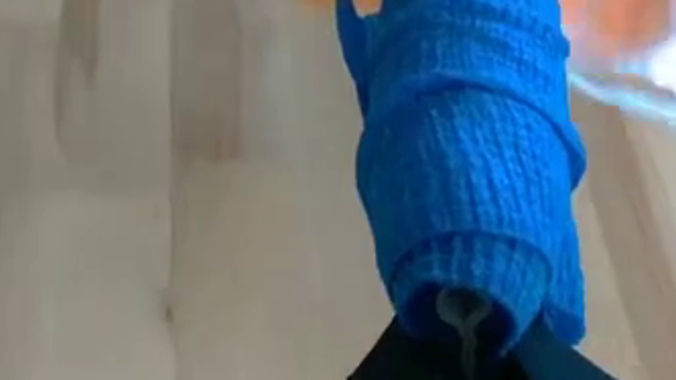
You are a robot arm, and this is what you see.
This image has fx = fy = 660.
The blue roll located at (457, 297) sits 0.084m from the camera.
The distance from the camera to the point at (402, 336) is 0.088m.
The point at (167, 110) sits 0.275m from the camera.
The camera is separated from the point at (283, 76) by 0.290m.
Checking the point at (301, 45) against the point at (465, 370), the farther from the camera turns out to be the point at (301, 45).
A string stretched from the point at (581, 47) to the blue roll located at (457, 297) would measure 0.275m.
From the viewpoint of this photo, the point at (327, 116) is 0.284m away.
